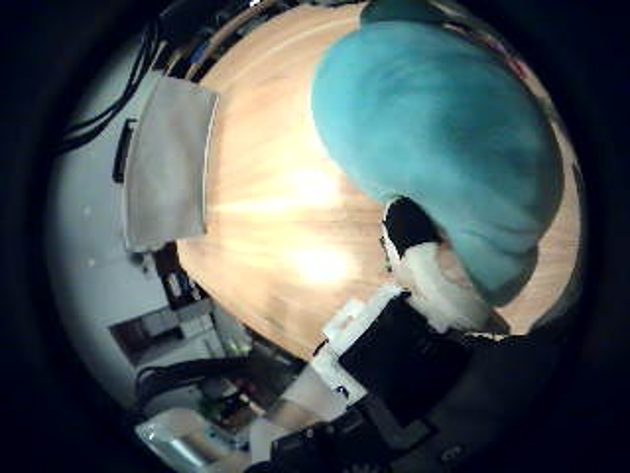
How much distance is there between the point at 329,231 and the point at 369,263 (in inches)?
1.66

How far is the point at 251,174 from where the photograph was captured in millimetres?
172

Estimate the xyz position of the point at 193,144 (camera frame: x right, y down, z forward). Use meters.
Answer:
(-0.227, -0.166, 0.203)

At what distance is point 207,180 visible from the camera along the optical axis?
242 mm

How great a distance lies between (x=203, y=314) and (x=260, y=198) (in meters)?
3.238

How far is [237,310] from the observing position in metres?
0.243

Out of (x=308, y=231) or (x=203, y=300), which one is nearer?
(x=308, y=231)

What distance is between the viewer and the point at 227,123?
195mm

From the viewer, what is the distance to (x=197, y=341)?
2.034 meters

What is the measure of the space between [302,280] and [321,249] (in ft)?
0.143

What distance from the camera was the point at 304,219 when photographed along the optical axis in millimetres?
140

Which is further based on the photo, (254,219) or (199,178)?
(199,178)

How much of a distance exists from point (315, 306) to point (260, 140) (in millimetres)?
201

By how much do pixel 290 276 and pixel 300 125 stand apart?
6.26 inches

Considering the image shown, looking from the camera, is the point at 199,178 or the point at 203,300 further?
the point at 203,300

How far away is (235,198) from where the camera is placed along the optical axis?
0.638 feet

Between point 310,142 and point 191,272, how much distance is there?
51.1 centimetres

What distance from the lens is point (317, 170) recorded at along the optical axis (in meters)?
0.126

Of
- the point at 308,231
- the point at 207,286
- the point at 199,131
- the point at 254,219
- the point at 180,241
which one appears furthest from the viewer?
the point at 180,241

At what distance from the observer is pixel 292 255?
15.3cm

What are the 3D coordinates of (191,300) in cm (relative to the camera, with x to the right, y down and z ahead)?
(-205.1, 113.7, 190.3)

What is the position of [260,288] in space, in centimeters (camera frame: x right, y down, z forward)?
(-7.3, 7.7, 19.1)

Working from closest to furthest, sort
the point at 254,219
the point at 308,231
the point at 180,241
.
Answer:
the point at 308,231 → the point at 254,219 → the point at 180,241
